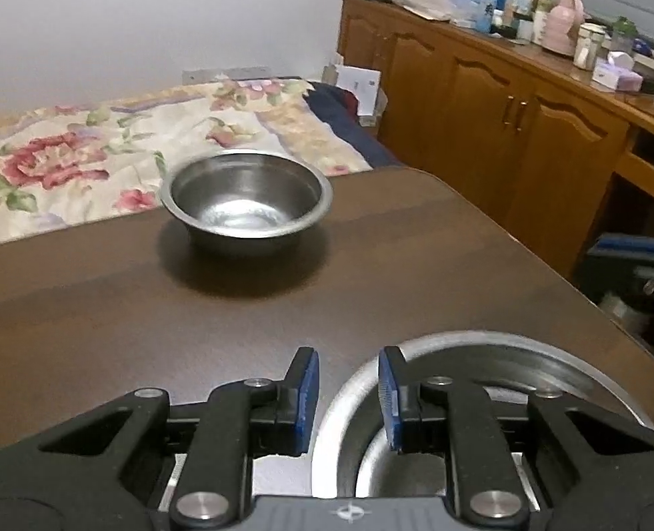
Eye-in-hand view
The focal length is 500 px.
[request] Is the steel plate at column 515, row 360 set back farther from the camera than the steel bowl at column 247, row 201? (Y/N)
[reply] N
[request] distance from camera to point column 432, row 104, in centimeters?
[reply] 179.0 cm
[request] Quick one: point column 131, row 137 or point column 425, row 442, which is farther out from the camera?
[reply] point column 131, row 137
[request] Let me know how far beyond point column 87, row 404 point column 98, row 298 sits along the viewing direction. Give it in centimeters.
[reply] 6.8 cm
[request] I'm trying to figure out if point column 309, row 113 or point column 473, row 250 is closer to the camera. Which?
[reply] point column 473, row 250
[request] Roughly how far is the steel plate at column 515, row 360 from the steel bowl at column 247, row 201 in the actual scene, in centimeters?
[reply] 27.2 cm
